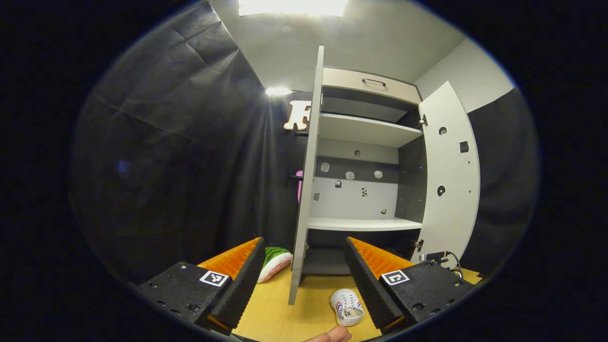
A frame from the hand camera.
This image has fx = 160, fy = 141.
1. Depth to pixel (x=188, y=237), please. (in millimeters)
Roughly 457 millimeters
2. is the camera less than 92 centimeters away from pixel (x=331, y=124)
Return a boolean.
True
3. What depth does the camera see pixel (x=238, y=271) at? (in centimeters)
Roughly 7.9 centimeters
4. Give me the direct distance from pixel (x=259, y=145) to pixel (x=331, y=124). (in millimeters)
Roughly 634 millimeters
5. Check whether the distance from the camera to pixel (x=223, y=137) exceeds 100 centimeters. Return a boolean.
False
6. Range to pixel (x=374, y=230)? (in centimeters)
Roughly 45.9 centimeters
